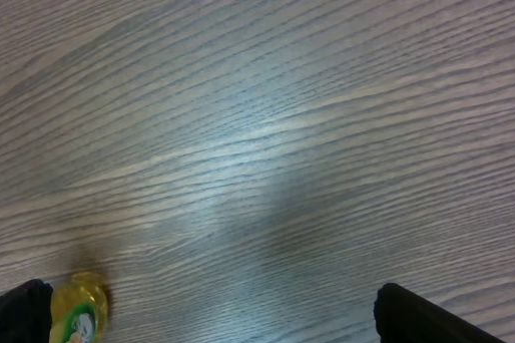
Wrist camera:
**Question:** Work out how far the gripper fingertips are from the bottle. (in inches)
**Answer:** about 7.6 inches

